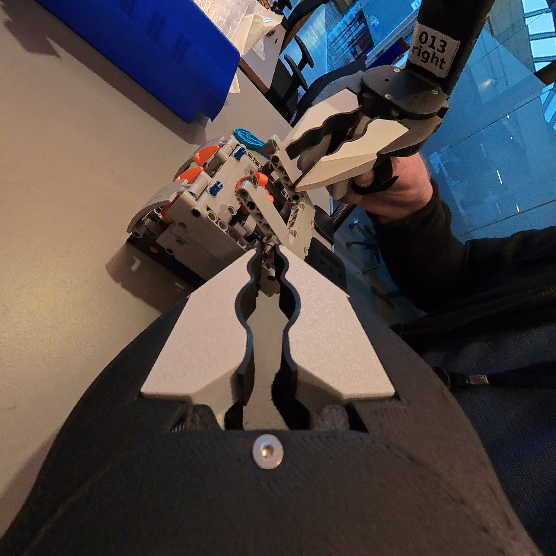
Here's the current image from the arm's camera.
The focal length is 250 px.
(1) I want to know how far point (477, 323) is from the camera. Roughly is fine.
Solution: Around 31 cm.
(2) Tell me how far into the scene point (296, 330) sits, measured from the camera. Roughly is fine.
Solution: Around 8 cm.
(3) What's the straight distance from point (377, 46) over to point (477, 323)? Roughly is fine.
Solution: Around 518 cm.
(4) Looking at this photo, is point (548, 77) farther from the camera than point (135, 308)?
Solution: Yes.
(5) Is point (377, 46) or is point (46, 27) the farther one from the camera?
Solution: Point (377, 46).
